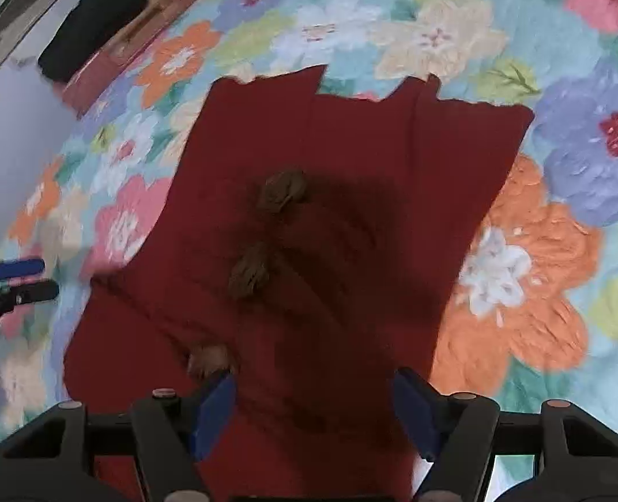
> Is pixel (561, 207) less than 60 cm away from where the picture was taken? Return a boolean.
True
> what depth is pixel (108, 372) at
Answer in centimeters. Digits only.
39.1
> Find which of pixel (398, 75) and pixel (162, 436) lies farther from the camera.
pixel (398, 75)
